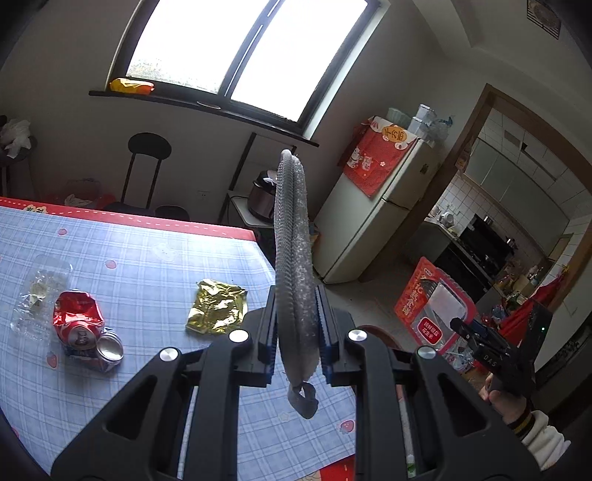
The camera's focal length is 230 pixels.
**Question:** How far away does the spot at (x=297, y=380) sit from the point where this was shot?
**Answer:** 0.3 feet

**Question:** How far away does the spot at (x=461, y=128) sit from the point where this was shot?
**Answer:** 4.5 feet

**Question:** How far away does the spot at (x=376, y=246) sit from the point where this was shot?
**Answer:** 6.1 feet

**Question:** How far away does the spot at (x=318, y=133) sit from the point where this was shot?
**Answer:** 5.1 feet

